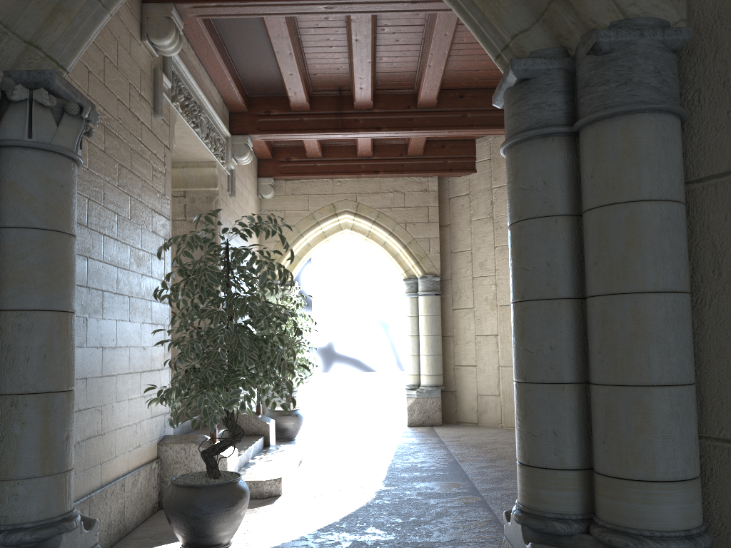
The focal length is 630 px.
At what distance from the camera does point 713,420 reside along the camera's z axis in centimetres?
164

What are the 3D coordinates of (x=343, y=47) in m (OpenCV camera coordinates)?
(-0.18, -2.05, 5.07)

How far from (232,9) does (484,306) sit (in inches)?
177

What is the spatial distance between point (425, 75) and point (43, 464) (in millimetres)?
4383

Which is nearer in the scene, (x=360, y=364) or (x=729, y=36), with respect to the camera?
(x=729, y=36)

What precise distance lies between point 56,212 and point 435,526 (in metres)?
2.37

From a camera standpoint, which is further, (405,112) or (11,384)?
(405,112)

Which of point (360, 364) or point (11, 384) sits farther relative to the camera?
point (360, 364)

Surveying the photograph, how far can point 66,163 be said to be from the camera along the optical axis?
188 cm

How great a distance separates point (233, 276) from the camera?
3.44 metres

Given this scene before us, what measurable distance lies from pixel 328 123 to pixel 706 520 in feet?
16.4

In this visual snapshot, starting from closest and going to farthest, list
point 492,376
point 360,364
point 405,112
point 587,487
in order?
point 587,487 < point 405,112 < point 492,376 < point 360,364

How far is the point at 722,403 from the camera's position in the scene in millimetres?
1621

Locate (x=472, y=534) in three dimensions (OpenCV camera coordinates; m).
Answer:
(0.53, 1.14, 3.11)

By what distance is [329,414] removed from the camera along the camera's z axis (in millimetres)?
8867

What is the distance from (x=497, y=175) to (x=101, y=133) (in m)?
5.02

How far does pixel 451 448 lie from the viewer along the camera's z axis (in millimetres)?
5718

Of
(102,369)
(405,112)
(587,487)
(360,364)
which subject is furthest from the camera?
(360,364)

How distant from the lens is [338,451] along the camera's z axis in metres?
5.69

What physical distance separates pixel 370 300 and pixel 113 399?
6.33m

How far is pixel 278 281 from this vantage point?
7.42 m

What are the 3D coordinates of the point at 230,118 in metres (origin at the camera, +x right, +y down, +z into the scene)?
(-1.26, -1.73, 5.93)

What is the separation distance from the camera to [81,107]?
74.2 inches
